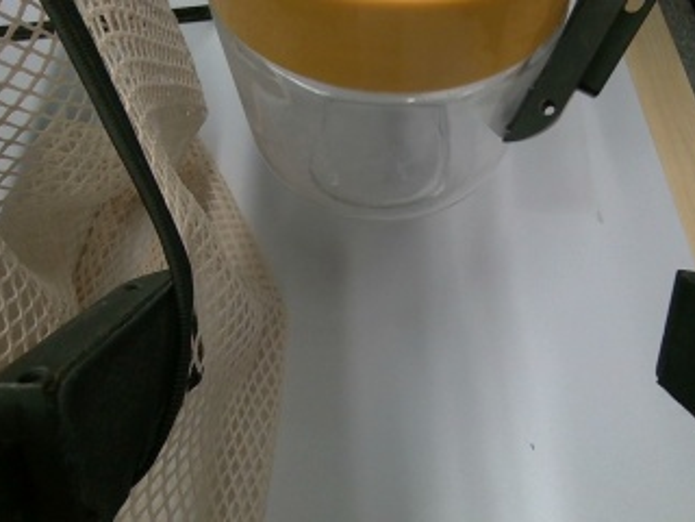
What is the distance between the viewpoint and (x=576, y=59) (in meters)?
0.097

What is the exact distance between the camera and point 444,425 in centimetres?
19.5

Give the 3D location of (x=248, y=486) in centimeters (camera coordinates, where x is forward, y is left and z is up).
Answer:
(19.4, 3.9, -9.1)

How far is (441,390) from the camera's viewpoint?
0.660 ft

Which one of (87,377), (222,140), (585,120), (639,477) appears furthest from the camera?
(222,140)

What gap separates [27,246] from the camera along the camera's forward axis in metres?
0.226

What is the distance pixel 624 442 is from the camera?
18.1 centimetres

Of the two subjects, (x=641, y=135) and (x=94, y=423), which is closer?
(x=94, y=423)

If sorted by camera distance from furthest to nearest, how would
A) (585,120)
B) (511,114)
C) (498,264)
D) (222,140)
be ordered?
(222,140) → (585,120) → (498,264) → (511,114)

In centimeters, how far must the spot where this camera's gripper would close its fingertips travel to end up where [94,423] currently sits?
7.2

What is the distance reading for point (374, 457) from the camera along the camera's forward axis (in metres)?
0.195

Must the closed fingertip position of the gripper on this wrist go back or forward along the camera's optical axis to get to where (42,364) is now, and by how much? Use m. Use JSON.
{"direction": "back", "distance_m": 0.051}

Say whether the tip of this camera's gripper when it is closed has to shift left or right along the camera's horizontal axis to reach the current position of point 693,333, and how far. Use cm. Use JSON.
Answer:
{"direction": "right", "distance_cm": 4.0}

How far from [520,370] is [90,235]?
220mm

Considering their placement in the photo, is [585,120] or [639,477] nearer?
[639,477]

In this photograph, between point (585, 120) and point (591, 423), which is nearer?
point (591, 423)

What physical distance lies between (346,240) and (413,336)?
0.059m

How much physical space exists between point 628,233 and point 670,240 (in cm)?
1.9

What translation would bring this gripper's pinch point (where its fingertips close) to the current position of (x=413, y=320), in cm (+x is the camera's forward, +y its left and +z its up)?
(10.3, -1.2, -2.0)

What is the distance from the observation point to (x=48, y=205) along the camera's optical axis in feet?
0.756

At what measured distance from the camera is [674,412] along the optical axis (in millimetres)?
182

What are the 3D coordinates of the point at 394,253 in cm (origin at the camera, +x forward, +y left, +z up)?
(23.0, -2.3, 0.4)

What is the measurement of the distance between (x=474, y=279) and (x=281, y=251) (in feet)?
0.317

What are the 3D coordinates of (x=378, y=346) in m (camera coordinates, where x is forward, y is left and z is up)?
(0.213, -0.015, -0.039)

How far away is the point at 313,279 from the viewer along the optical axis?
0.761 ft

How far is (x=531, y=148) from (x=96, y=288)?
0.231 meters

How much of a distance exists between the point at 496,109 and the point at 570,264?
0.136 meters
